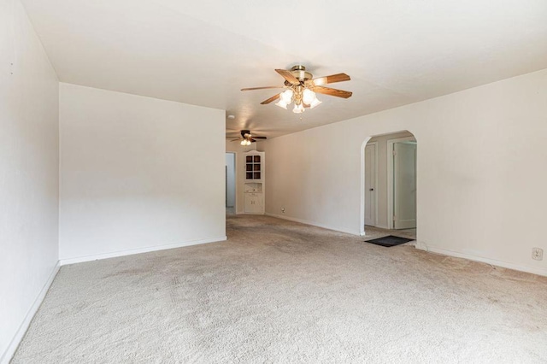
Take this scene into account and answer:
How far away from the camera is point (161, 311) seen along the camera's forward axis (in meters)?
2.22

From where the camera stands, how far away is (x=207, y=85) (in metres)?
3.48

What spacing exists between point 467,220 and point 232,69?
360 centimetres

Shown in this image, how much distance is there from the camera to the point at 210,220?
462 centimetres

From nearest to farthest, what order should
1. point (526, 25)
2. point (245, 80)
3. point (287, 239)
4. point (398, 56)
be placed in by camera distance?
point (526, 25), point (398, 56), point (245, 80), point (287, 239)

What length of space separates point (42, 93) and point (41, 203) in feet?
3.40

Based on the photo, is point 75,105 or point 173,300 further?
point 75,105

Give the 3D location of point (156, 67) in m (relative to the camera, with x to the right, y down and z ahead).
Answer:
(-1.25, -1.23, 2.89)

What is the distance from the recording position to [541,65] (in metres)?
2.88

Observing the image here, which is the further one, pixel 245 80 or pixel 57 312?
pixel 245 80

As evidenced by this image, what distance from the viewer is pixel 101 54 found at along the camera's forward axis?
261 cm

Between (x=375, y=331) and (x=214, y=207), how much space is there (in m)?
3.31

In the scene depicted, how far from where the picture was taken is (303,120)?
18.1ft

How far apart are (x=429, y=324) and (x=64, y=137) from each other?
14.4ft

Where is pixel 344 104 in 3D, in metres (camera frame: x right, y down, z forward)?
(1.13, -1.24, 4.34)

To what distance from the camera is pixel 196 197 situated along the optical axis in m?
4.46

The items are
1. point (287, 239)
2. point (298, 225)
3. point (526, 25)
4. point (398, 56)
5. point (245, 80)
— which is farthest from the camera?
point (298, 225)

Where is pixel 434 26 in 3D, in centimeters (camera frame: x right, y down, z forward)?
(126, -122, 212)

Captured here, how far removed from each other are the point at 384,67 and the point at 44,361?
3.65 m

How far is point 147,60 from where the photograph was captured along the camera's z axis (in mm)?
2727

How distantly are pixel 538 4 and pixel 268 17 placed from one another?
1.86 meters

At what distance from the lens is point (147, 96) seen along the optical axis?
3.97 m
